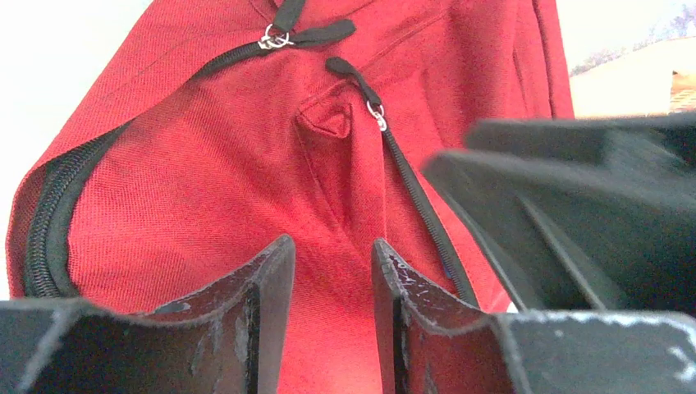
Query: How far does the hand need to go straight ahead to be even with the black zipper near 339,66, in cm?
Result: 10.6 centimeters
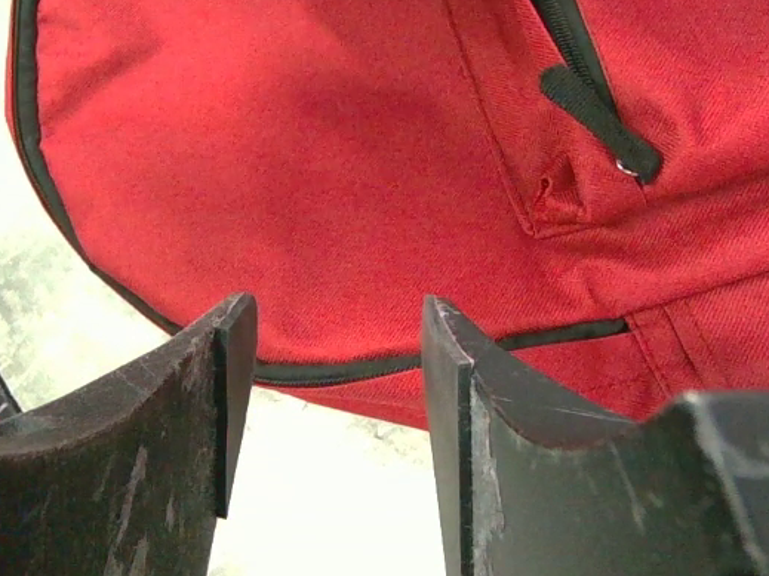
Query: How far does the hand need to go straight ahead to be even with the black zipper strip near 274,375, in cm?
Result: 2.2 centimeters
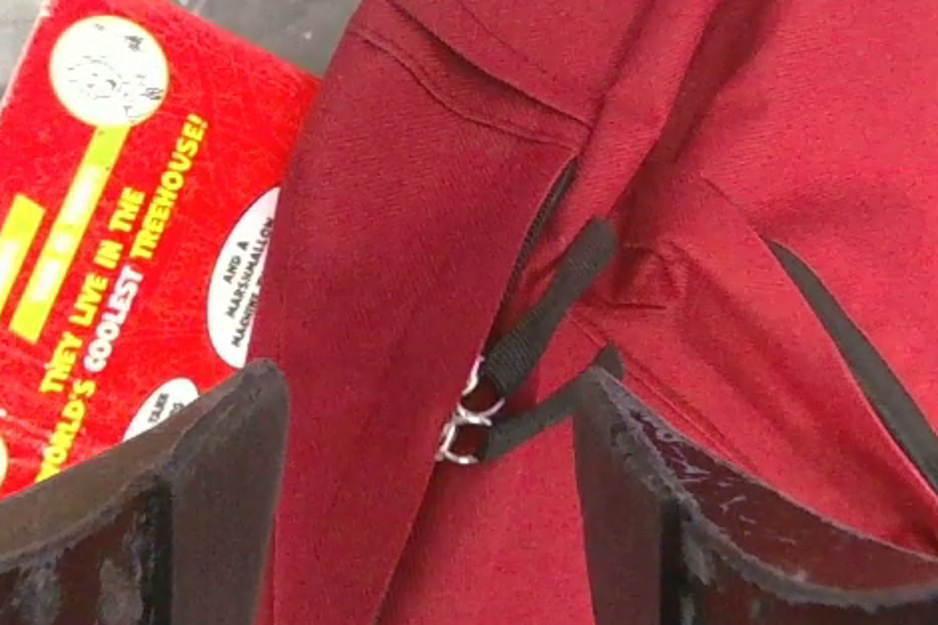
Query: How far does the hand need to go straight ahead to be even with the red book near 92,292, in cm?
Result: 3.5 centimeters
